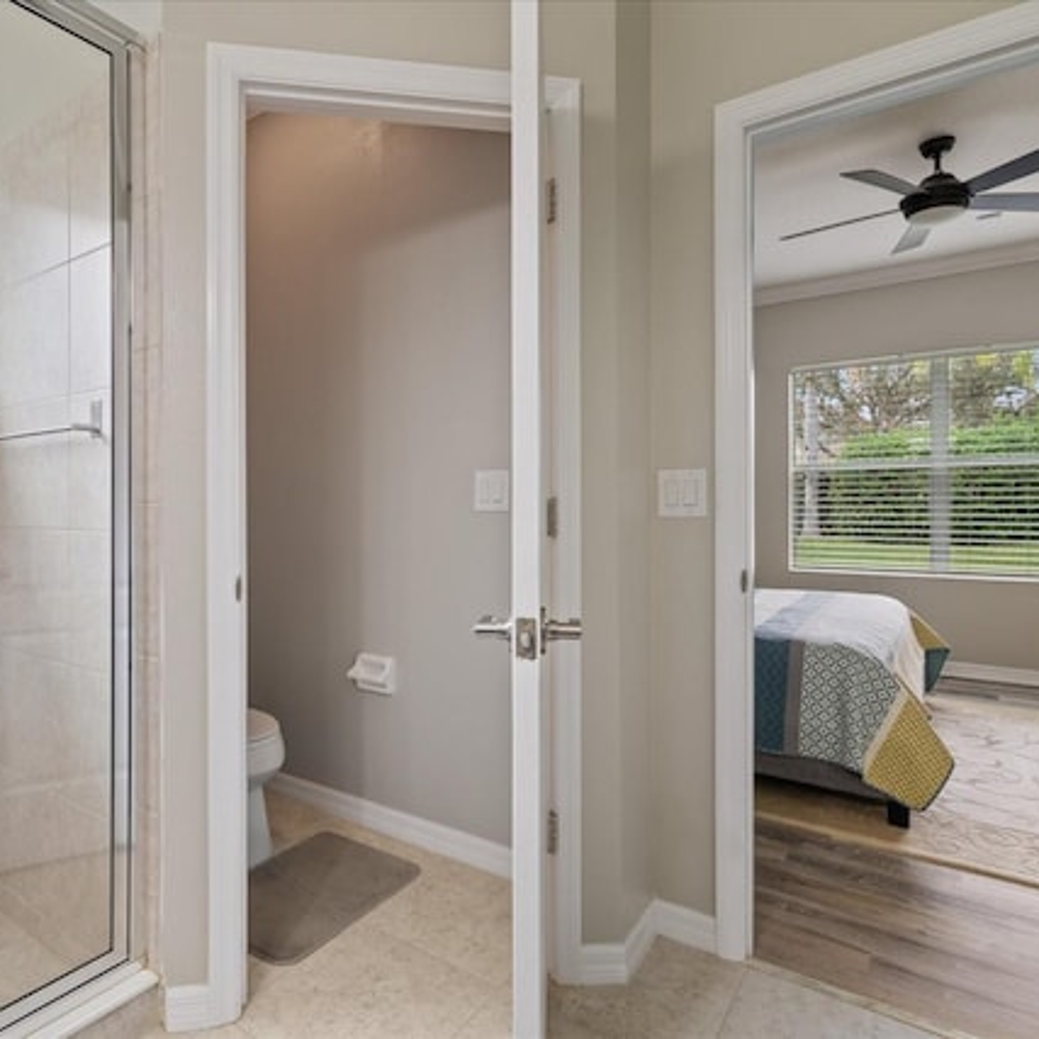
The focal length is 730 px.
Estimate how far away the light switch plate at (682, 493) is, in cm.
181.2
